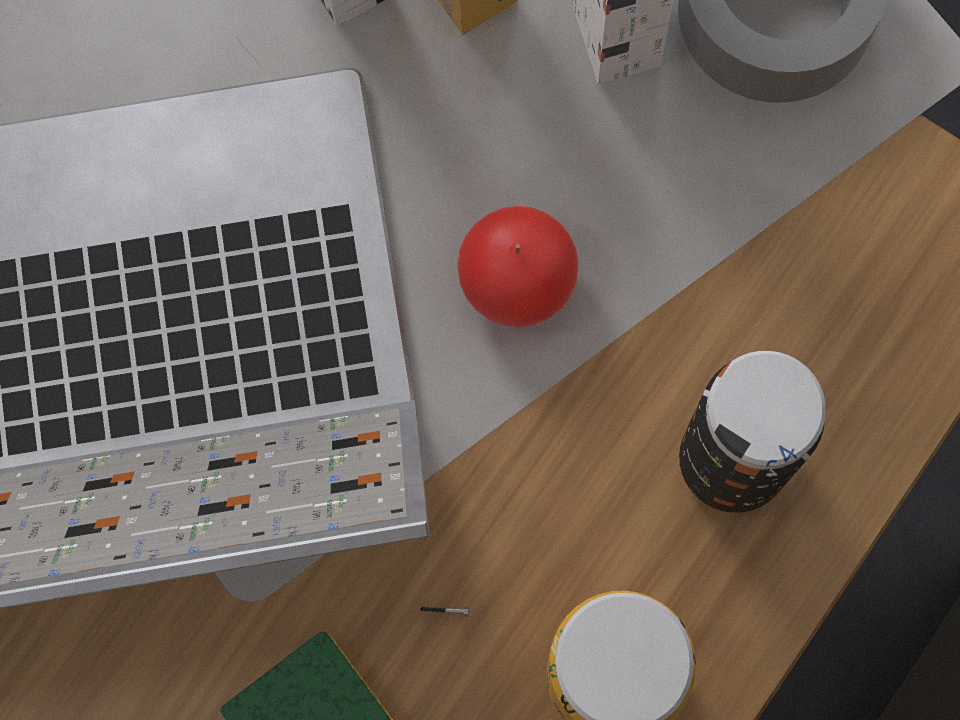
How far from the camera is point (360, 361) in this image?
1052 millimetres

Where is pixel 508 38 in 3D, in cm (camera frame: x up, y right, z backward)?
(18.7, 1.7, -110.6)

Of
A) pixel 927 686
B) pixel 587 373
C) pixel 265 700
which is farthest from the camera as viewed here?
pixel 927 686

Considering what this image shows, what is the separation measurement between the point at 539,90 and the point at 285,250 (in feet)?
0.573

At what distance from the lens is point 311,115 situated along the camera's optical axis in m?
1.086

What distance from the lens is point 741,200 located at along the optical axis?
1.082 metres

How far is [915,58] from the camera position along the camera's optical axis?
3.604ft

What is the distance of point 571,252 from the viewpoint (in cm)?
103.0

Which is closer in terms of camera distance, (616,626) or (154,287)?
(616,626)

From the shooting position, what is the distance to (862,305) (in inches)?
42.02

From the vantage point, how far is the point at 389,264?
3.495 feet

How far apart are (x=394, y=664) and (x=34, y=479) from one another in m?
0.217

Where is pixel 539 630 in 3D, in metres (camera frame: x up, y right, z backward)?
(-0.147, 0.032, -1.031)

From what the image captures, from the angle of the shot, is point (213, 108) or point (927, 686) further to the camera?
point (927, 686)

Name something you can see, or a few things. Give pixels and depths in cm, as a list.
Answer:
- bolt (447, 610): 103.1 cm
- laptop (199, 340): 105.8 cm

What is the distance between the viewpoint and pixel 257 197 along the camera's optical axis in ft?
3.528

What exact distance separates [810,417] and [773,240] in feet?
0.650

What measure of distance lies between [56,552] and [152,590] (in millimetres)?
141
